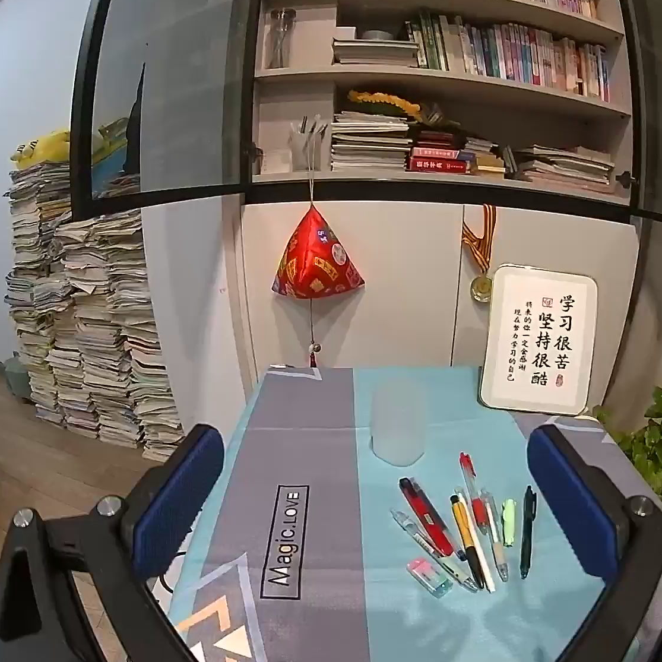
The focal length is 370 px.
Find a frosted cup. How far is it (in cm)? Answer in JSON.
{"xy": [399, 422], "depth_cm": 43.4}
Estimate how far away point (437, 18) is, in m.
0.737
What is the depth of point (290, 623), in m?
0.239
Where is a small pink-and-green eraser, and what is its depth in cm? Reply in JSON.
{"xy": [429, 575], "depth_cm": 29.2}
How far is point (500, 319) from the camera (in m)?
0.587
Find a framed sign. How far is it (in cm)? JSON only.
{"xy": [542, 345], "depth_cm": 56.7}
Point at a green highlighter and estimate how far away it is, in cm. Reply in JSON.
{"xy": [508, 520], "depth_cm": 35.2}
